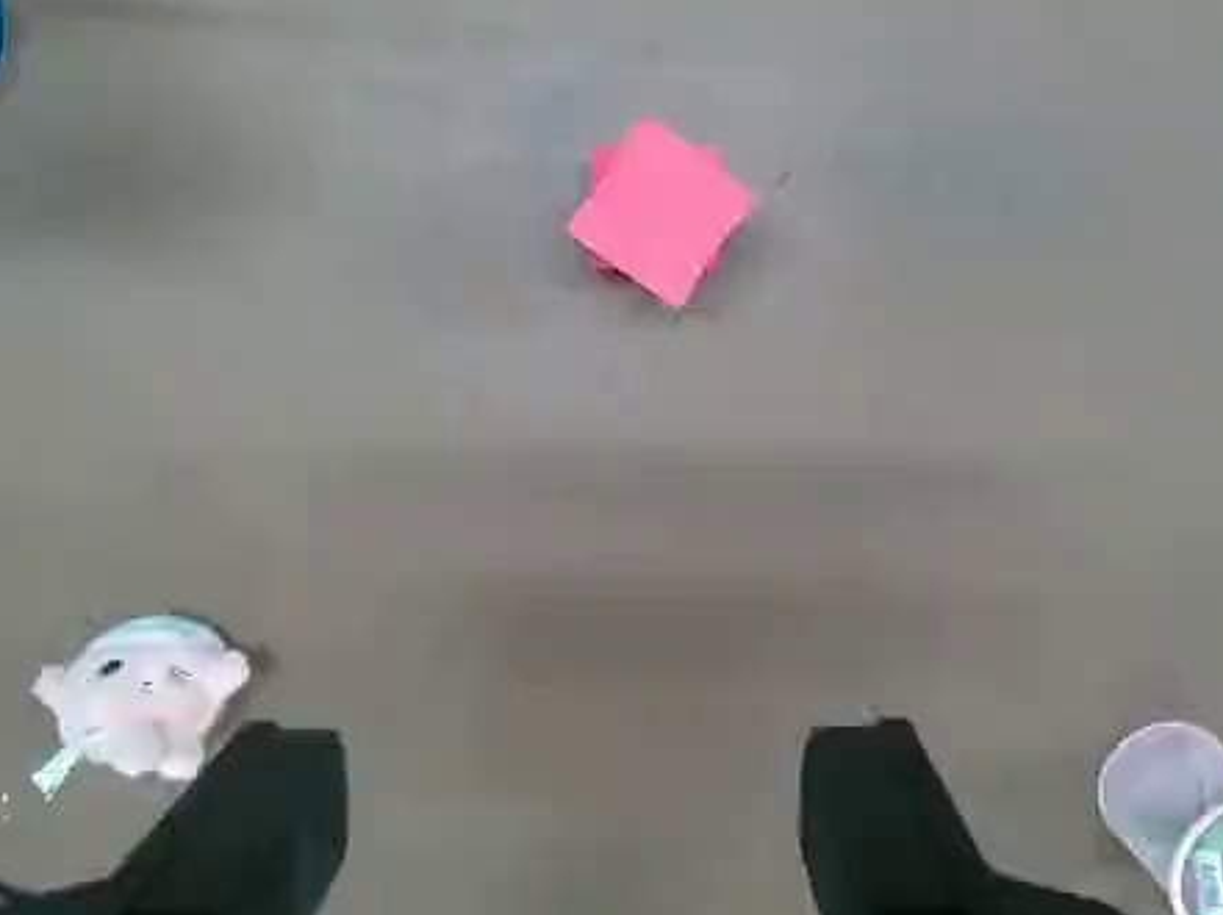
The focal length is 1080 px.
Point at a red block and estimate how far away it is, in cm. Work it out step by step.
Position in the image: (661, 214)
Endpoints: (609, 271), (700, 145)
Size in pixels = √((700 - 609)² + (271 - 145)²) = 155 px
Actual size ≈ 6.6 cm
Depth = focal length × actual size / size in pixels = 1080 × 6.6 / 155 = 46.0 cm
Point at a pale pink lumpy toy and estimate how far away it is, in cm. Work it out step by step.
Position in the image: (142, 691)
Endpoints: (48, 712), (241, 689)
Size in pixels = √((241 - 48)² + (712 - 689)²) = 194 px
Actual size ≈ 9.9 cm
Depth = focal length × actual size / size in pixels = 1080 × 9.9 / 194 = 55.1 cm
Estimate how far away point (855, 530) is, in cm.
60.7
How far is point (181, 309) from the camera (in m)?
0.581
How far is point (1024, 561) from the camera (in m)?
0.612
